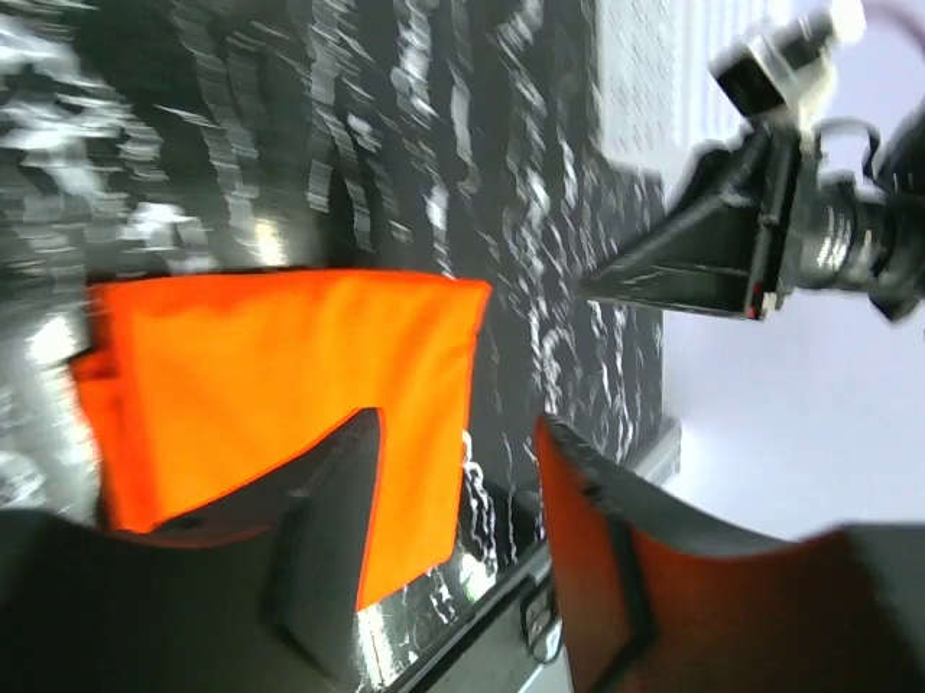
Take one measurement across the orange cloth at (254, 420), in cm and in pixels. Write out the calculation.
Physical size ≈ 23.1 cm
Edges: (78, 396), (462, 450)
Size in the image = sqrt((462 - 78)^2 + (450 - 396)^2) = 388 px
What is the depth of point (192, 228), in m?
0.282
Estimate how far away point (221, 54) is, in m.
0.278
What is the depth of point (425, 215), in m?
0.397
